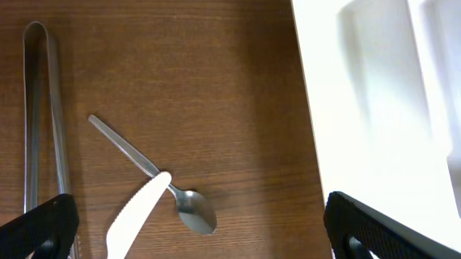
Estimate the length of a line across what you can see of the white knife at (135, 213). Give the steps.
Actual span ≈ 2.0 cm
Endpoints: (124, 207), (144, 219)
Apparent span = √((144 - 124)² + (219 - 207)²) = 23 px
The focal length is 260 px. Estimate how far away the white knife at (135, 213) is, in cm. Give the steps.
Distance = focal length · actual span / apparent span = 260 · 2.0 / 23 = 22.6 cm
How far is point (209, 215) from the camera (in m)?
0.209
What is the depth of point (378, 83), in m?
0.227
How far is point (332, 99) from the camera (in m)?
0.238
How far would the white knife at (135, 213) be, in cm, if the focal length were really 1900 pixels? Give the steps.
Distance = focal length · actual span / apparent span = 1900 · 2.0 / 23 = 165.2 cm
